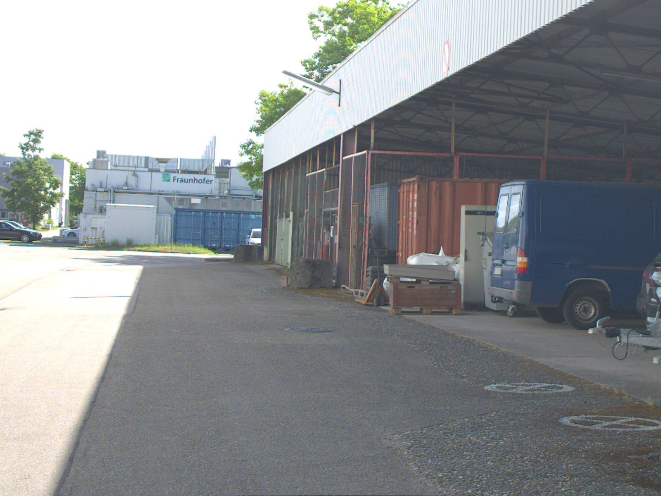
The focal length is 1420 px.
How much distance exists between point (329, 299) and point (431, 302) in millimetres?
4946

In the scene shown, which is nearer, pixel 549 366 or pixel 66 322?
pixel 549 366

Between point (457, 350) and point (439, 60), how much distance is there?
7.25 meters

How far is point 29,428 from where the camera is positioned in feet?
34.6

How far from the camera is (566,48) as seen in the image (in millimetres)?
27799

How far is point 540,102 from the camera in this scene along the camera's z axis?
3842cm

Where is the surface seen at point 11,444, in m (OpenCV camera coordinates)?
(-2.19, 1.34, 9.74)

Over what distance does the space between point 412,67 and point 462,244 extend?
13.9ft

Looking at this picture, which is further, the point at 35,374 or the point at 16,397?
the point at 35,374

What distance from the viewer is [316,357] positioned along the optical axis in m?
16.7

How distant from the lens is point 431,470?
909 centimetres

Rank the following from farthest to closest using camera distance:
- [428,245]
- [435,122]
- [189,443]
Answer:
[435,122], [428,245], [189,443]

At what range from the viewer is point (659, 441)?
405 inches

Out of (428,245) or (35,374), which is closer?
(35,374)

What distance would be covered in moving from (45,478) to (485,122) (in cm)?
3868

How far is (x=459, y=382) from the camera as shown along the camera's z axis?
46.8ft

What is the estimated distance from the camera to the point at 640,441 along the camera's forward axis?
33.8 ft

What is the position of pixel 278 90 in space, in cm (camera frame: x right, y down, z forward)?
(-265, -792, 7176)

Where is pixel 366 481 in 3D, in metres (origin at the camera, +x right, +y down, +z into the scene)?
(0.22, 1.40, 8.60)

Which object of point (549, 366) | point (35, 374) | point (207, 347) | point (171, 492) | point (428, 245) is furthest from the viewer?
point (428, 245)

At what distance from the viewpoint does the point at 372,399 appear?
41.2ft

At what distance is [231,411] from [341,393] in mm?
1592

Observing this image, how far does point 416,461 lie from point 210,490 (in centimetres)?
186
